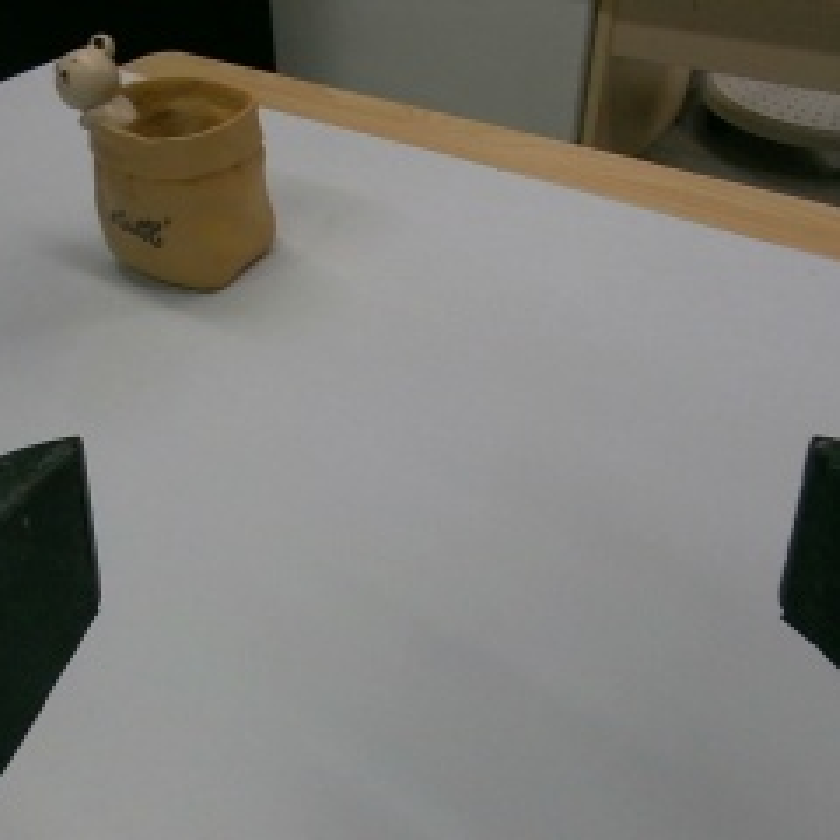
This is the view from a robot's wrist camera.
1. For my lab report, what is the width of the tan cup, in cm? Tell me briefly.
Maybe 7.9 cm.
